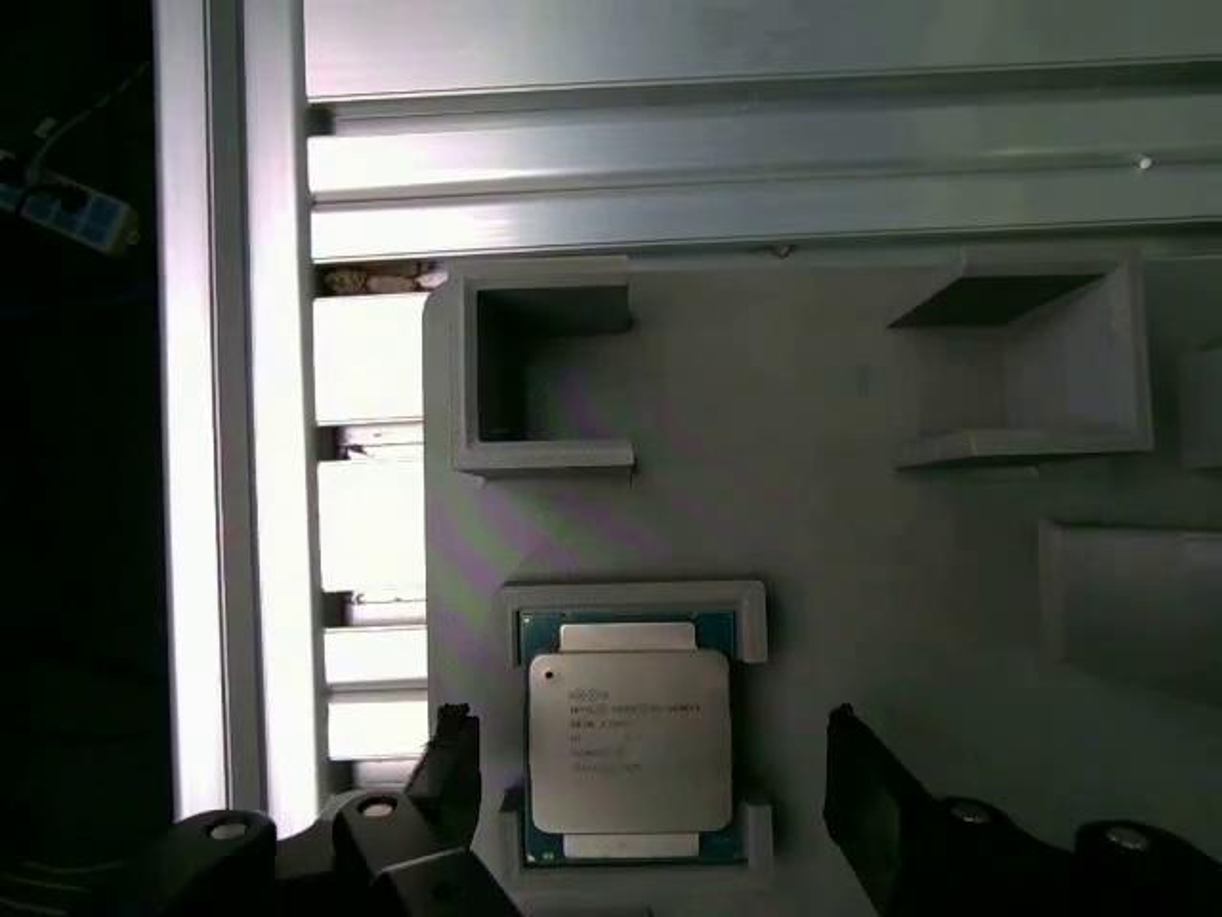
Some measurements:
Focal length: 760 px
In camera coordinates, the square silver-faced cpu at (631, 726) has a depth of 6 inches.
